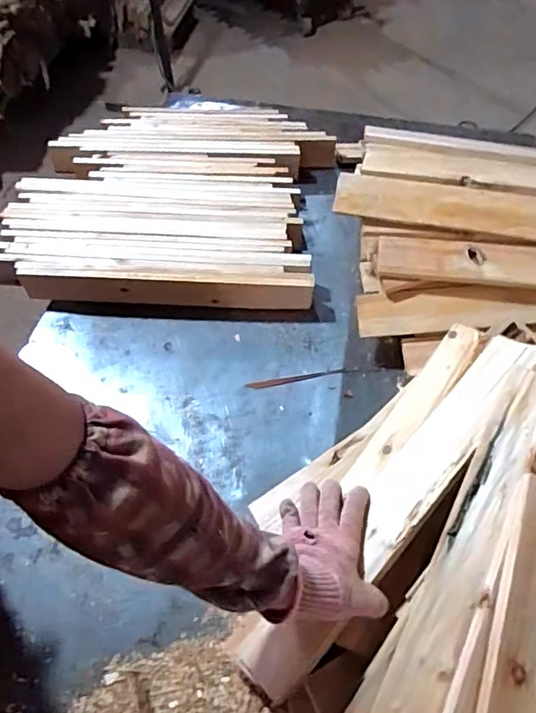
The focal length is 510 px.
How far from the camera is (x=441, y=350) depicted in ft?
2.323

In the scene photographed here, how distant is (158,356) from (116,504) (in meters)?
0.514

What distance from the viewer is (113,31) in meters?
2.430

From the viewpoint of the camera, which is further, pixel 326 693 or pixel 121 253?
pixel 121 253

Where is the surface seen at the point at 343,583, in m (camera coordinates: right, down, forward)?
(0.075, 0.222, 0.513)

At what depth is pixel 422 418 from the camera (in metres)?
0.653

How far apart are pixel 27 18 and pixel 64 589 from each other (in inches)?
79.35

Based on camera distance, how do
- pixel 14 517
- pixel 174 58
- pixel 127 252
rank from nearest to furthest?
1. pixel 14 517
2. pixel 127 252
3. pixel 174 58

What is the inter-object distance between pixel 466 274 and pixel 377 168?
23.3cm

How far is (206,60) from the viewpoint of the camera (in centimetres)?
241.9

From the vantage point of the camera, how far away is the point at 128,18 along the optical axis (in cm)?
242.4

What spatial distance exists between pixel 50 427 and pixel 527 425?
0.490 m

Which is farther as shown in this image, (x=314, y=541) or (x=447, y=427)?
(x=447, y=427)

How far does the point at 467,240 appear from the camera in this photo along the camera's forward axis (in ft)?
2.586

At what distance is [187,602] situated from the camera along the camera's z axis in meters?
0.636

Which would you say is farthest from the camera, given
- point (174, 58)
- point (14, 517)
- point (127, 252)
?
point (174, 58)

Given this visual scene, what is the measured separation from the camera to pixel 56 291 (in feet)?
2.829

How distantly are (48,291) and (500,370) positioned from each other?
70.8 cm

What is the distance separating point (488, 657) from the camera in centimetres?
47.7

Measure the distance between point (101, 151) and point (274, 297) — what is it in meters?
0.491

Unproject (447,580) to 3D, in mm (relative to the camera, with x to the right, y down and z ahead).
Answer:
(181, 225, 525)

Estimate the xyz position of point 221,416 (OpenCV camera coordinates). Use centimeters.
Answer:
(-6.9, 8.9, 77.5)
